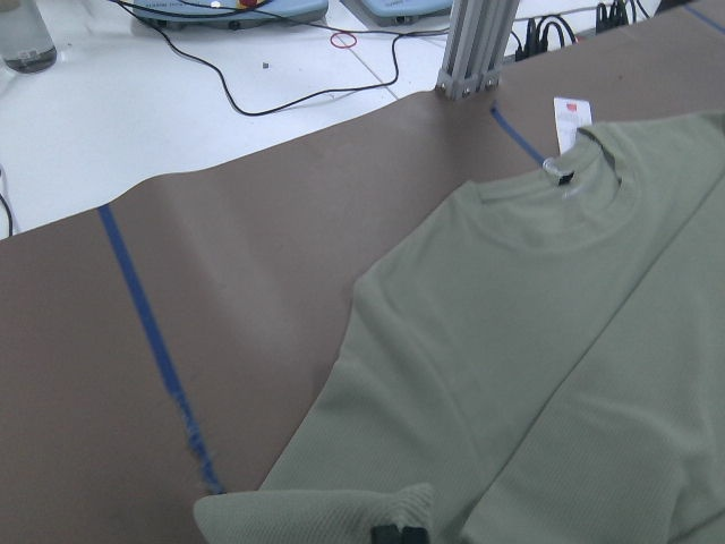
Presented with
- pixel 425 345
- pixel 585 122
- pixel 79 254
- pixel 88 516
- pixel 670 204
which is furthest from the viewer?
pixel 585 122

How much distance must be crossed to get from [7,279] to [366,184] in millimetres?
313

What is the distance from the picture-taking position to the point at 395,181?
1.664 feet

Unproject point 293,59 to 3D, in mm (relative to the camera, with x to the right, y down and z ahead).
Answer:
(-103, -322, 788)

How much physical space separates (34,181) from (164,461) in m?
0.44

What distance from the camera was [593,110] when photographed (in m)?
0.59

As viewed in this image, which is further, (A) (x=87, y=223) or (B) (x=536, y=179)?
(B) (x=536, y=179)

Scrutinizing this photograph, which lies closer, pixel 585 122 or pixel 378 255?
pixel 378 255

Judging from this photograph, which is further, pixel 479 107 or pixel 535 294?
pixel 479 107

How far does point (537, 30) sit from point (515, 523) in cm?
67.0

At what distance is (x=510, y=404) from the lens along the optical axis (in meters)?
0.38

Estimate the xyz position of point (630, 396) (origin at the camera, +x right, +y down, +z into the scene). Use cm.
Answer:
(19.7, 8.9, 38.9)

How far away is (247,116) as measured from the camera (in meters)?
0.71

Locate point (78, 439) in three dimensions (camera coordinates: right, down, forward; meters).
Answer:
(-0.191, 0.110, 0.353)

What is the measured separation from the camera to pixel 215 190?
48.6cm

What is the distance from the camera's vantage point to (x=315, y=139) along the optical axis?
535 mm

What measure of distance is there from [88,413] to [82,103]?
1.662 ft

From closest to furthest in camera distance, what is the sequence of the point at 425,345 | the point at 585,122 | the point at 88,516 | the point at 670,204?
the point at 88,516 < the point at 425,345 < the point at 670,204 < the point at 585,122

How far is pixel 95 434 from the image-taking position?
0.36 metres

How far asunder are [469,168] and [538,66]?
208mm

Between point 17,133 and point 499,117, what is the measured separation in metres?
0.59

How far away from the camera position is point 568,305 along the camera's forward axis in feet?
1.43

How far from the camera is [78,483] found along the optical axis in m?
0.34
